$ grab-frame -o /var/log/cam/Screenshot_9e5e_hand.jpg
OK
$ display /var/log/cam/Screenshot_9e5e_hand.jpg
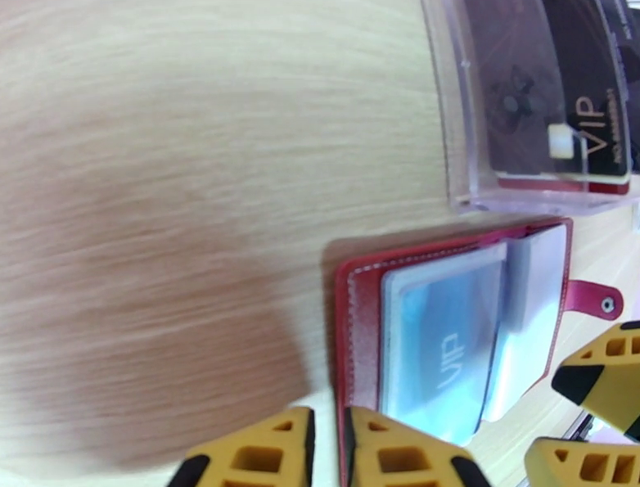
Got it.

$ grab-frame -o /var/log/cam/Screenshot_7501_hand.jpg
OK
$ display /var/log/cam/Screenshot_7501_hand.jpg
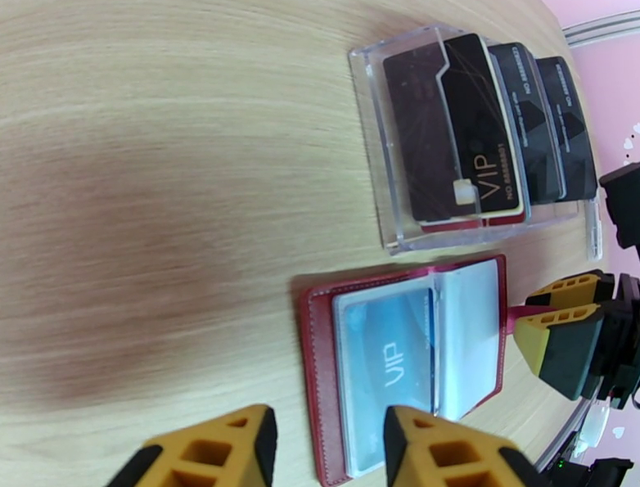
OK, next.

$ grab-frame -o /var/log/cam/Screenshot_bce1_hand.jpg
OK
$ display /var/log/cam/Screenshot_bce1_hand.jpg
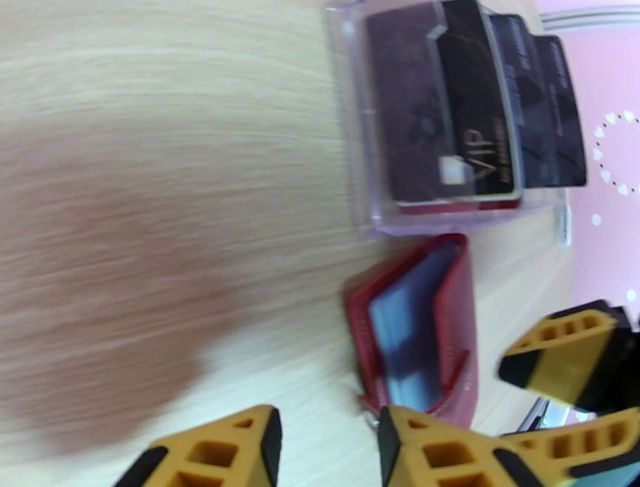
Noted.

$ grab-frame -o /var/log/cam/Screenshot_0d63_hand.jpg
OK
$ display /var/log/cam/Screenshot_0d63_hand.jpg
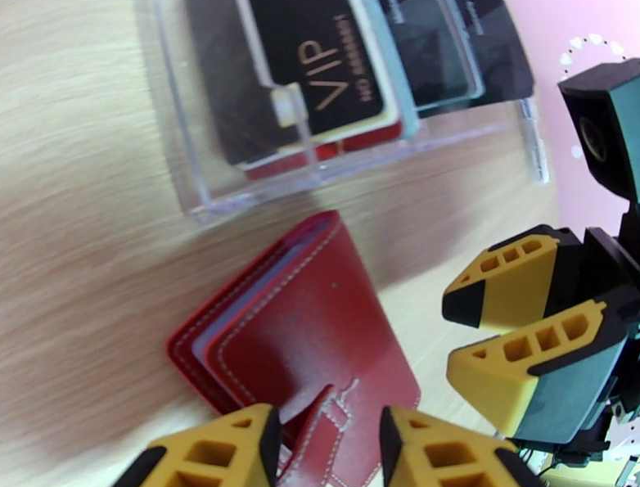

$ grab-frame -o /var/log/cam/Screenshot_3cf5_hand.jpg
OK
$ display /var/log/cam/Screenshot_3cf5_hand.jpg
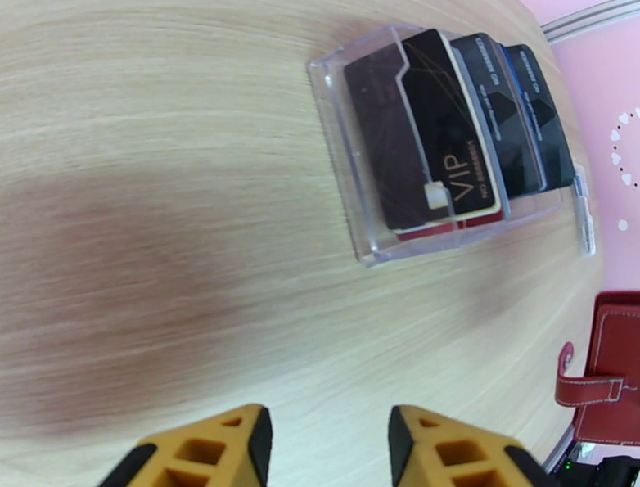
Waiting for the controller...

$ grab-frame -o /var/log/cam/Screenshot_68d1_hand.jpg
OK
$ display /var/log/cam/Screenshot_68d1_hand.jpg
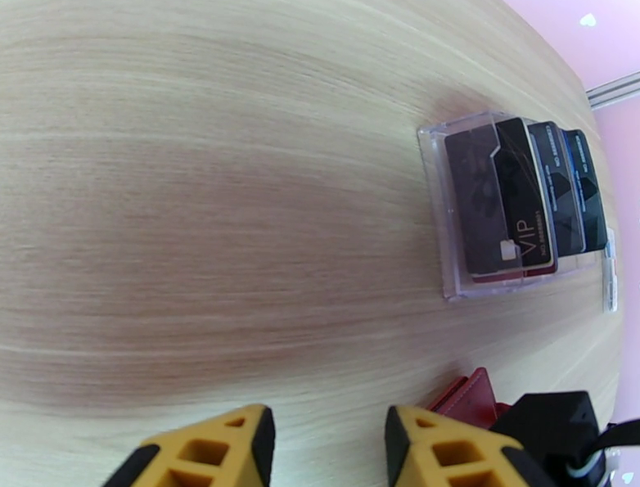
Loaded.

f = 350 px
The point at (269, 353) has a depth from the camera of 14.0 centimetres.
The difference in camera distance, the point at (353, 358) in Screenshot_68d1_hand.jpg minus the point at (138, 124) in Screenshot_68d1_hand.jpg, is 3.3 centimetres.
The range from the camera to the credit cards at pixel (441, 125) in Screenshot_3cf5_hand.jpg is 13.3 centimetres.
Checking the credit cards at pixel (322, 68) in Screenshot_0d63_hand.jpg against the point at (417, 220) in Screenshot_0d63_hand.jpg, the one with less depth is the credit cards at pixel (322, 68) in Screenshot_0d63_hand.jpg.
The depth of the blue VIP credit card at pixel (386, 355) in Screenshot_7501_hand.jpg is 14.9 centimetres.
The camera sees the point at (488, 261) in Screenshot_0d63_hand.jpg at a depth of 15.3 centimetres.
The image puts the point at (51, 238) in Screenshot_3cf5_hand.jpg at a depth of 9.3 centimetres.
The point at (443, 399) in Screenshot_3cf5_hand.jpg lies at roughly 18.5 centimetres from the camera.
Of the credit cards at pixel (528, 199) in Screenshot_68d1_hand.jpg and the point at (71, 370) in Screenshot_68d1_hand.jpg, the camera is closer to the point at (71, 370) in Screenshot_68d1_hand.jpg.
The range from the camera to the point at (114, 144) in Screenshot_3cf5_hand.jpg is 10.8 centimetres.
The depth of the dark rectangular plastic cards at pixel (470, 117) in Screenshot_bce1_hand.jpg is 11.7 centimetres.
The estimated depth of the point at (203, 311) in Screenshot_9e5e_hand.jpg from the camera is 8.1 centimetres.
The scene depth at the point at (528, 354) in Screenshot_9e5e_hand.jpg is 14.6 centimetres.
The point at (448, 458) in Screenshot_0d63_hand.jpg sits 6.8 centimetres from the camera.
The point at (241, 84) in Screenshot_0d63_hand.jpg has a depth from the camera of 9.1 centimetres.
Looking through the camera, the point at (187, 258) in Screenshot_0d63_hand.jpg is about 10.4 centimetres away.
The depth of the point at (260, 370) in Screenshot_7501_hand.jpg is 13.1 centimetres.
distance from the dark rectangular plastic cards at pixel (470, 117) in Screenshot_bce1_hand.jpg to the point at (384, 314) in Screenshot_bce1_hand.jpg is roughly 8.6 centimetres
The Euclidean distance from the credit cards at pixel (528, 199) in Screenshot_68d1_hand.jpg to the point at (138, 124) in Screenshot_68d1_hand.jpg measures 20.0 centimetres.
